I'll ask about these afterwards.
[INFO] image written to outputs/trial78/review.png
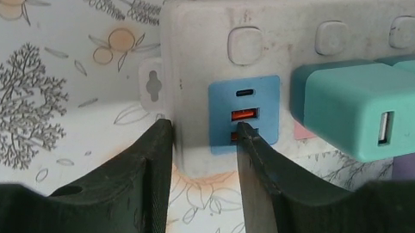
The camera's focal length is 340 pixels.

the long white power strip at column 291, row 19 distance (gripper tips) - 6 centimeters.
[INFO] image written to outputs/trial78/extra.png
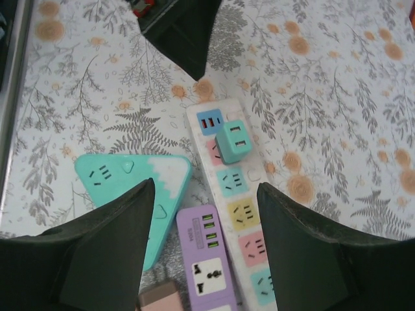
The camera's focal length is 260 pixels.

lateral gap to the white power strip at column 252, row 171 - 6 centimeters right.
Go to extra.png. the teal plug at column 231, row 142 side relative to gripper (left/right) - Right.
